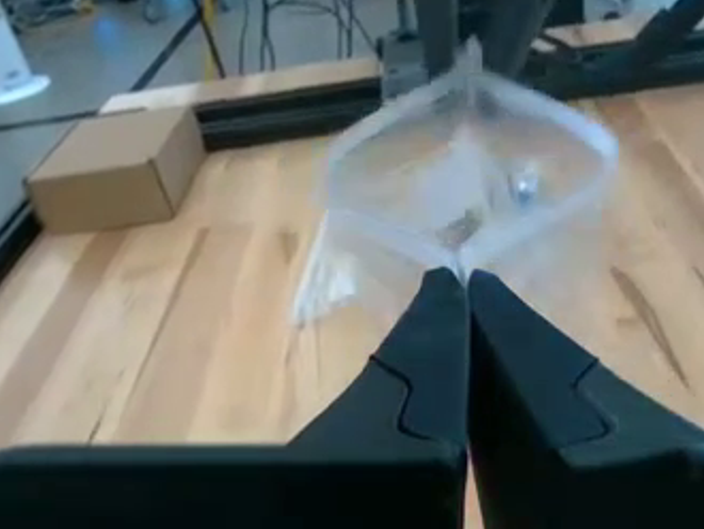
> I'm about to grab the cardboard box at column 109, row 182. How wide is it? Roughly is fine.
Roughly 0.14 m
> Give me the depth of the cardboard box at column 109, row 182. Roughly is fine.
Roughly 0.52 m
